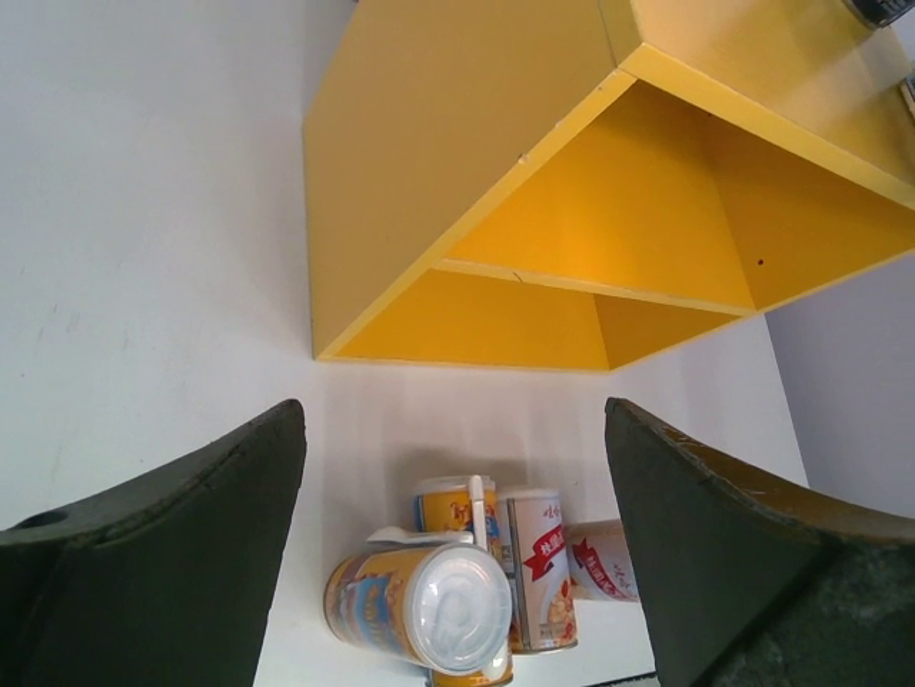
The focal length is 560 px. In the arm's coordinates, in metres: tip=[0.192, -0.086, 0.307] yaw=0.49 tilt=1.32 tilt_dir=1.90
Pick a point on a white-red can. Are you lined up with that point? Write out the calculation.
White-red can: at (535, 564)
Spot straight below the gripper: (234, 518)
Error right in the image ~ 0.216 m
Error up in the image ~ -0.031 m
Image right, in the arm's axes = (cos(yaw), sin(yaw)) = (cos(0.49), sin(0.49)) = (0.882, 0.471)
Image up, in the arm's axes = (-sin(yaw), cos(yaw)) = (-0.471, 0.882)
Move = error right * image right + error up * image up = 0.216 * (0.882, 0.471) + (-0.031) * (-0.471, 0.882) = (0.205, 0.074) m
New position = tip + move = (0.192, -0.086) + (0.205, 0.074) = (0.397, -0.012) m
Length of the move = sqrt(0.205**2 + 0.074**2) = 0.218 m
Lined up (within 0.02 m)? 0.218 >= 0.02, so no
